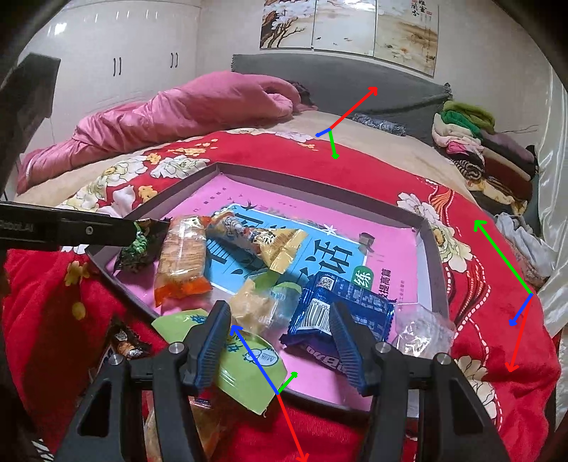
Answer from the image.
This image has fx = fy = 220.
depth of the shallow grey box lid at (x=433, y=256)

~0.181 m

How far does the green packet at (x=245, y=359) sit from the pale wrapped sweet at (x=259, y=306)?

~0.036 m

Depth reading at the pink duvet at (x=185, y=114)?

~0.572 m

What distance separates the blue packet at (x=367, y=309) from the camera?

~0.131 m

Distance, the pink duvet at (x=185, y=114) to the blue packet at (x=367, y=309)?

~0.757 m

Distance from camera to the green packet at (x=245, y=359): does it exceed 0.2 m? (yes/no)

No

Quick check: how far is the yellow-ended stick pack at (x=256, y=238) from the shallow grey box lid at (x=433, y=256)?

~0.174 m

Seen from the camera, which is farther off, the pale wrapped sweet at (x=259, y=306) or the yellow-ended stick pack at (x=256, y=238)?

The yellow-ended stick pack

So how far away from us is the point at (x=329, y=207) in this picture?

~0.264 m

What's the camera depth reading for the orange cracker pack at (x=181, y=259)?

~0.153 m

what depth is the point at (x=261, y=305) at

~0.126 m

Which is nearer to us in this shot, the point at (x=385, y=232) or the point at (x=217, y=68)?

The point at (x=385, y=232)

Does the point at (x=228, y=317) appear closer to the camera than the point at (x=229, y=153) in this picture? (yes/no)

Yes

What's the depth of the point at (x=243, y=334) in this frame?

~0.111 m

